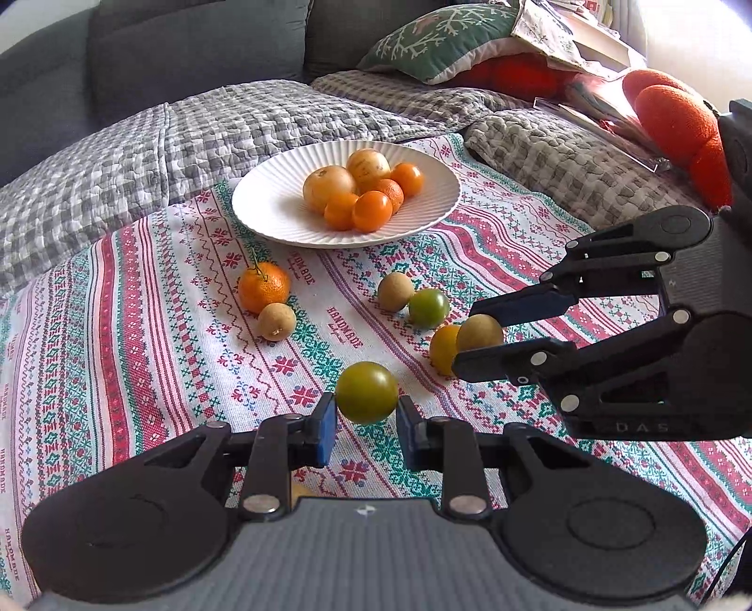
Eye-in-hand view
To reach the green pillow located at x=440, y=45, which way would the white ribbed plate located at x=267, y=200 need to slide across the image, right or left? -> right
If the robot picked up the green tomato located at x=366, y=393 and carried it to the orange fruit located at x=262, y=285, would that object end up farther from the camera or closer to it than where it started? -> farther
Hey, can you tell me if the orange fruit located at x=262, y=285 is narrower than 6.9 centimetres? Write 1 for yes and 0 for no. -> 1
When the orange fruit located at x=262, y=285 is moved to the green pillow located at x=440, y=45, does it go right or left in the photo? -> right
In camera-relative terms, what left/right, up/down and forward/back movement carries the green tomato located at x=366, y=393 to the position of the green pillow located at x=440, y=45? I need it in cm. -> 13.2 centimetres right, 52.0 centimetres up, 32.1 centimetres forward
